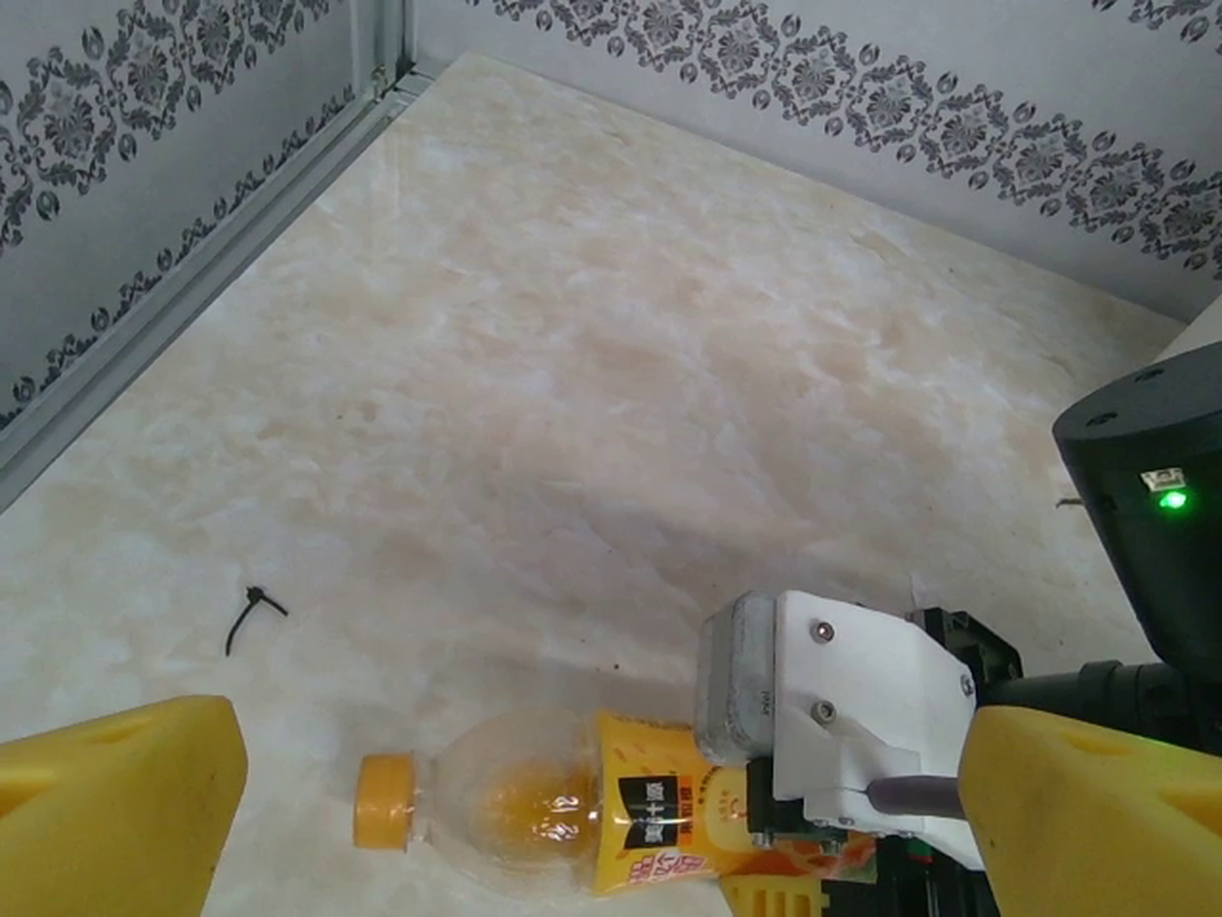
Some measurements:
Assuming the axes x right, y down, z forward, what is the location of the bottle in inches relative to the camera?
Answer: -0.3, 4.8, 10.3
